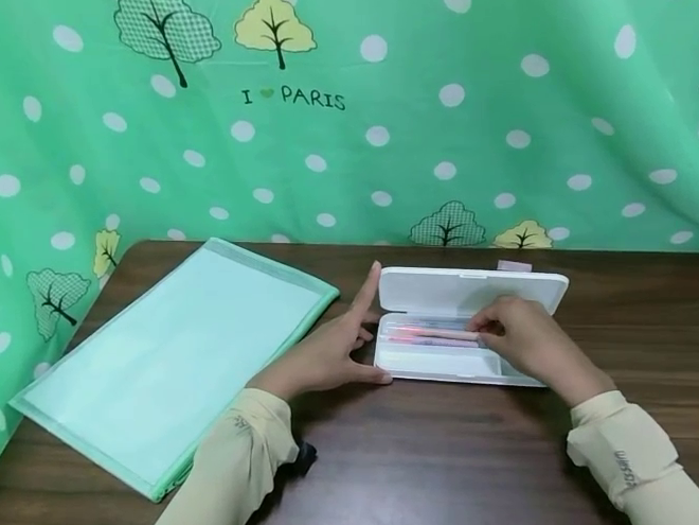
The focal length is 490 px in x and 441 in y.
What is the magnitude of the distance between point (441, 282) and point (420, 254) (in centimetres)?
14.0

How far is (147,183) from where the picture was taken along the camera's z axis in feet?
2.20

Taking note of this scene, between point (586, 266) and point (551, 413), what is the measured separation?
10.60 inches

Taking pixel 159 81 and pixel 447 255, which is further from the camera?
pixel 447 255

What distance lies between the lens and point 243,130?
57.8 centimetres

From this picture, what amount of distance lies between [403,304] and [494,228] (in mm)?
185

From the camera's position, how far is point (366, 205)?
0.66 m

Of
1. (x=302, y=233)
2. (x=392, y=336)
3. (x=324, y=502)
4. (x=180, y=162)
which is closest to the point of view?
(x=324, y=502)

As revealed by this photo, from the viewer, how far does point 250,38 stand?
49.8cm

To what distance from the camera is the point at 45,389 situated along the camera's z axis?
574 mm

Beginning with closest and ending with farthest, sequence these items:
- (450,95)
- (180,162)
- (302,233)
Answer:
1. (450,95)
2. (180,162)
3. (302,233)

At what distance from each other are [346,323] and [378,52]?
300 millimetres

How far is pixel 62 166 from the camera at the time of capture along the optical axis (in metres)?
0.59

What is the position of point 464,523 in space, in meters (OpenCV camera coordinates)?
(0.104, 0.263, 0.435)

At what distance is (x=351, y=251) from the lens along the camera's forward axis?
2.369ft

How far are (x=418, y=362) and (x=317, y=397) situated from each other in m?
0.12

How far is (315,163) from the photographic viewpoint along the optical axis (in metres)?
0.61

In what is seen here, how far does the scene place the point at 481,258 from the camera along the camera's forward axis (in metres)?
0.68

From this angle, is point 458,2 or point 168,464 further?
point 168,464

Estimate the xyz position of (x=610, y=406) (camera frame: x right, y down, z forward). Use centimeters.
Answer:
(21.5, 13.1, 39.3)

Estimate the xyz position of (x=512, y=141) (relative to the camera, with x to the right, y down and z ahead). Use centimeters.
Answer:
(18.3, -15.0, 55.1)

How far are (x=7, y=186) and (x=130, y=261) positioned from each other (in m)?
0.22
